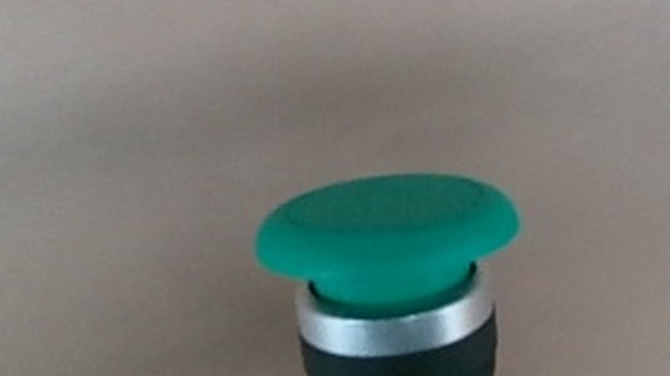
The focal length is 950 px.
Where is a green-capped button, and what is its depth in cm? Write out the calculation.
Position in the image: (384, 246)
Edge pixels: (256, 245), (501, 245)
Apparent size = 501 − 256 = 245 px
Actual size ≈ 3.5 cm
Distance = focal length × actual size / apparent size = 950 × 3.5 / 245 = 13.6 cm
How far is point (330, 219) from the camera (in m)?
0.139
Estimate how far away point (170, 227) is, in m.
0.313
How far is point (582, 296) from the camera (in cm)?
30.7
